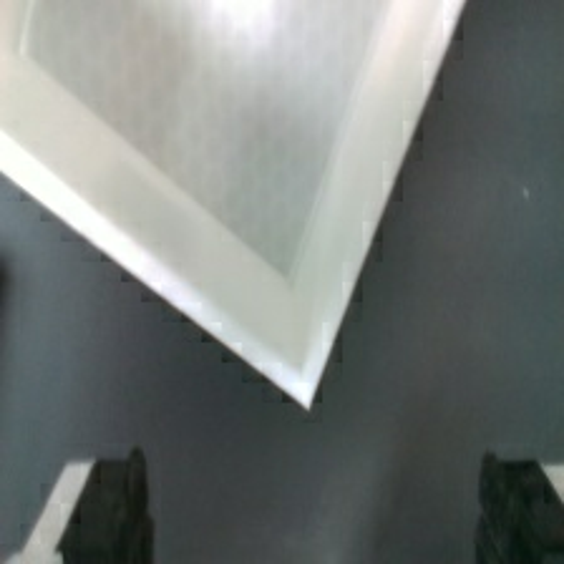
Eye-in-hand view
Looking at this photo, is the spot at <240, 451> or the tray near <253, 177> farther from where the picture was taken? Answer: the spot at <240, 451>
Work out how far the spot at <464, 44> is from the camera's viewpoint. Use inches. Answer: 5.4 inches
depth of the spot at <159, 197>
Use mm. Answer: 134 millimeters
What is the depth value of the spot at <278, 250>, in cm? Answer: 14.7 centimeters
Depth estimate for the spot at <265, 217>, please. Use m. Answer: 0.144 meters
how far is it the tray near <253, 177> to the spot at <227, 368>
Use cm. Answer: 4.5 centimeters
